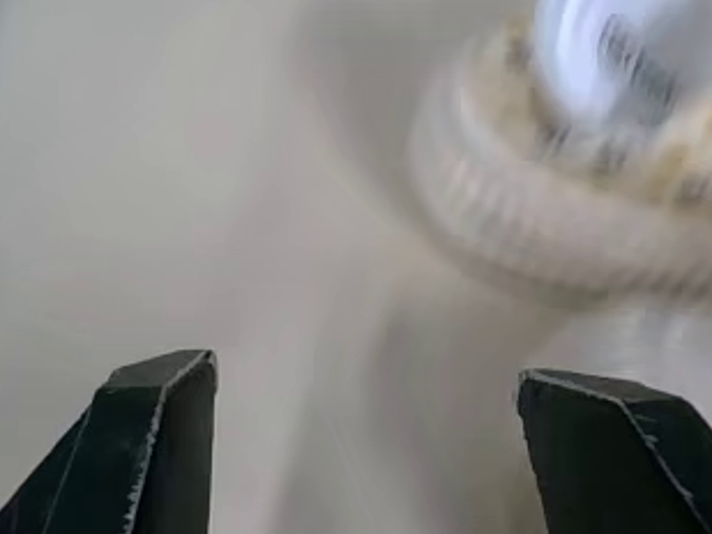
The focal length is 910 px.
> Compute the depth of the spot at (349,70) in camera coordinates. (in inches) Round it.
9 in
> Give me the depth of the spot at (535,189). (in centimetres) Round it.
19 cm
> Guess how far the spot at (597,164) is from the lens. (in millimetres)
186 mm
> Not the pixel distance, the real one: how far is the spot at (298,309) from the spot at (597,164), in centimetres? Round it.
7 cm
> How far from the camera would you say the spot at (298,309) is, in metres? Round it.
0.19 m
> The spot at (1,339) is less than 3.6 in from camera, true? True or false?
False
